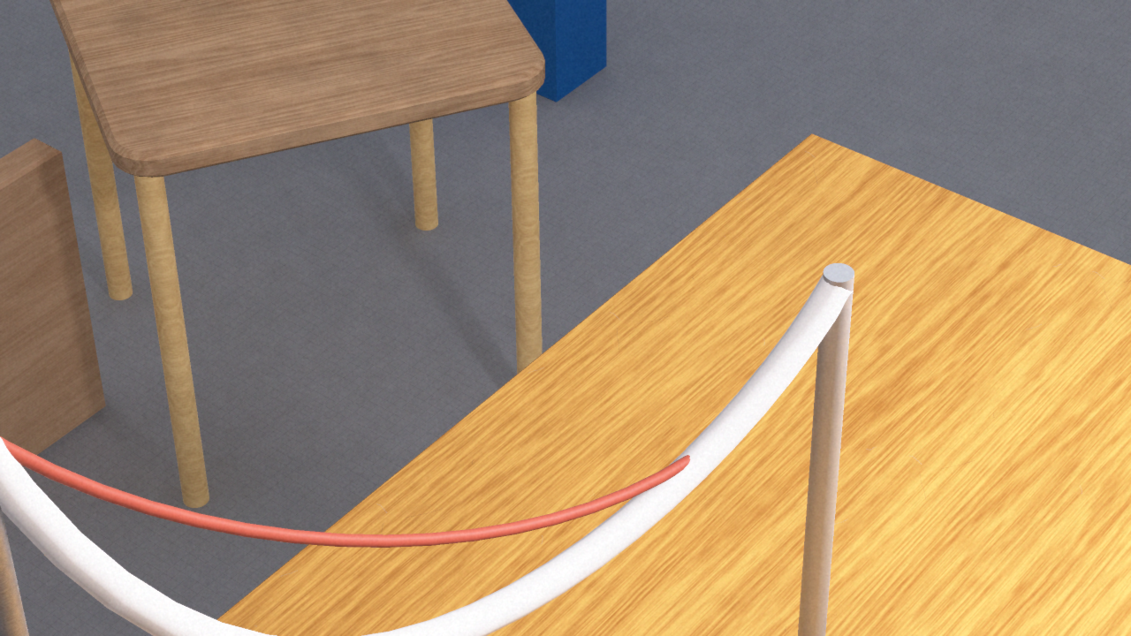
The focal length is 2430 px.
camera range to pixel (488, 117) = 315 centimeters
pixel (821, 600) depth = 109 centimeters
pixel (823, 556) z-depth = 107 centimeters
pixel (108, 586) distance from pixel (488, 117) = 236 centimeters
estimated 3D distance, pixel (821, 600) to pixel (57, 626) = 151 centimeters
